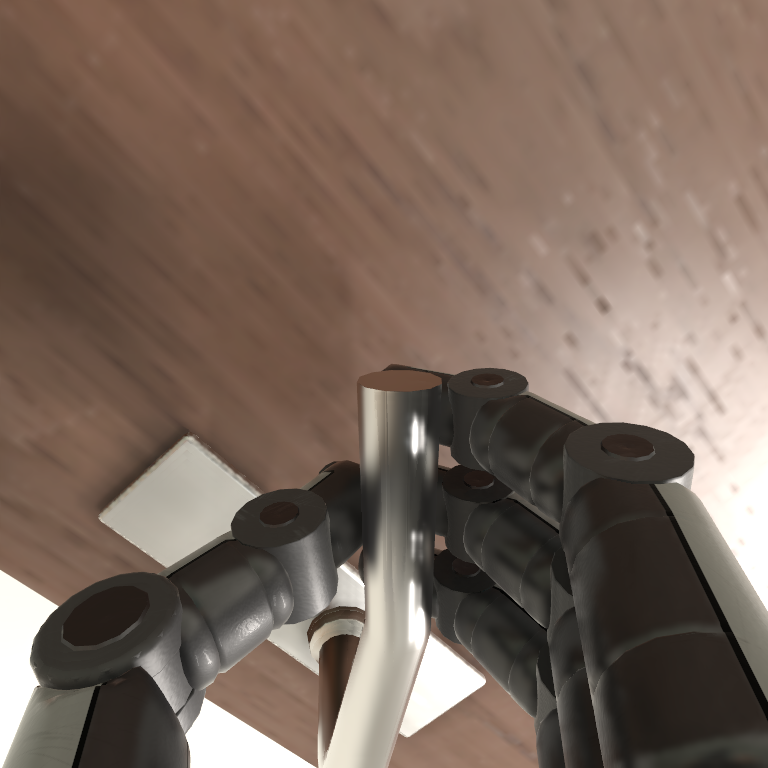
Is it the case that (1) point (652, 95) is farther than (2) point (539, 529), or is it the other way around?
(1) point (652, 95)

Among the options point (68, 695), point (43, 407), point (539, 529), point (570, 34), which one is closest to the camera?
point (68, 695)

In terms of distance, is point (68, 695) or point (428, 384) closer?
point (68, 695)

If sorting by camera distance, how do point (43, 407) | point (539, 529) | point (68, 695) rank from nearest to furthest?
point (68, 695), point (539, 529), point (43, 407)

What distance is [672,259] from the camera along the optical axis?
15.4 cm

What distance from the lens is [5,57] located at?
0.400ft

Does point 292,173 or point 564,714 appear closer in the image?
point 564,714

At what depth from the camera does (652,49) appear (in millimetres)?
134

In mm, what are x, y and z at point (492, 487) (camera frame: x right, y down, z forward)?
(23, 22, 112)

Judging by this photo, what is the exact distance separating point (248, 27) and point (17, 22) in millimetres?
52

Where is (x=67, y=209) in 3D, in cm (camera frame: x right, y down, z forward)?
(-8.1, -4.5, 13.5)

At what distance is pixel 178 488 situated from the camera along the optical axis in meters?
0.16

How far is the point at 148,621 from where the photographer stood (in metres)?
0.08

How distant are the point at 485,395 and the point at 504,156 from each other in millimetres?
75

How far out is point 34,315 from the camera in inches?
5.64

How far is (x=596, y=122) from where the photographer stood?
0.455 feet

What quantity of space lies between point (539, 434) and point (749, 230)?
4.61 inches

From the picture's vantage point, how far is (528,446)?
0.285 ft

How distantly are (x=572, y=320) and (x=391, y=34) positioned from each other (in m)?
0.09

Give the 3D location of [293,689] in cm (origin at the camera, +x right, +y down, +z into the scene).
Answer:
(-3.5, 11.7, 20.2)

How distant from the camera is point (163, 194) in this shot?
135mm

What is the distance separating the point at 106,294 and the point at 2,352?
0.03 meters
